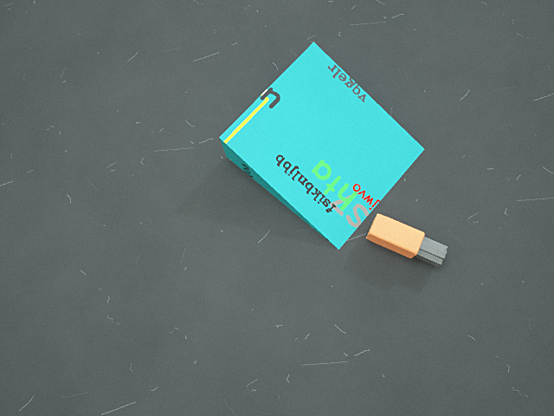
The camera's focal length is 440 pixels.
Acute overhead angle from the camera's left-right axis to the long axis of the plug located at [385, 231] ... 25 degrees
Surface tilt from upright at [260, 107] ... 73 degrees
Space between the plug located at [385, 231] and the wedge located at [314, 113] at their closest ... 0.2 inches
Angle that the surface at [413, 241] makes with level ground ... 0 degrees
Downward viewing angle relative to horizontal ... 72 degrees
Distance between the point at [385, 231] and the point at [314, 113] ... 3.3 inches
